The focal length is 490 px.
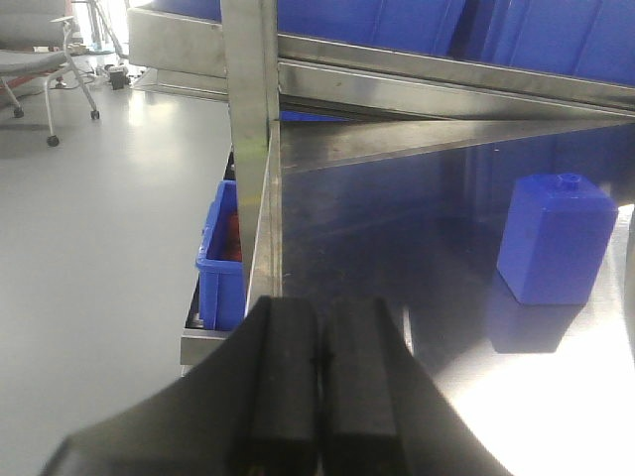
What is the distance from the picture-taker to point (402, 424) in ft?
0.230

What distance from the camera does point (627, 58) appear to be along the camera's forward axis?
2.205ft

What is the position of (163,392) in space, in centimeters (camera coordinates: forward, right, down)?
(7.6, -2.2, 2.7)

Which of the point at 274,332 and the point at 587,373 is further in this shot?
the point at 587,373

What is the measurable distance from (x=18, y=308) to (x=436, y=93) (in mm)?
1450

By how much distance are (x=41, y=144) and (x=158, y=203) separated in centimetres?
109.0

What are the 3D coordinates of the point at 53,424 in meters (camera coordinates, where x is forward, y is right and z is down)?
(1.161, -0.597, 0.491)

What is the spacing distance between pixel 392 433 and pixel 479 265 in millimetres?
281

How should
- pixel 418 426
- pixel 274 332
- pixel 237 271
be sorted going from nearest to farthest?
pixel 418 426 → pixel 274 332 → pixel 237 271

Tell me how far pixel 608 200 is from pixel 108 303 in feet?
5.033

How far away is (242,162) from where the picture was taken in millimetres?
634

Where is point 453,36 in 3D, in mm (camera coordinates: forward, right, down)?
(721, 216, -265)

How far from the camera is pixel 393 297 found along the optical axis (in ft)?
0.984

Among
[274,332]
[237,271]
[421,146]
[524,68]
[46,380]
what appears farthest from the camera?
[46,380]

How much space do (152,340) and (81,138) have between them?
6.116 feet

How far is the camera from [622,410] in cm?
22.8

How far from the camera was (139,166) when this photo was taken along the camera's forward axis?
251.2cm

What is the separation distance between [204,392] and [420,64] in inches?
24.32

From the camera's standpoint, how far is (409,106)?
64.8 cm

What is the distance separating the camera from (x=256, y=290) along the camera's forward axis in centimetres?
33.1

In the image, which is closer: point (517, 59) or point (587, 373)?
point (587, 373)

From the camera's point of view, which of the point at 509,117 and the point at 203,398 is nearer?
the point at 203,398

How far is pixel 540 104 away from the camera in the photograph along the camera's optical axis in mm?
652
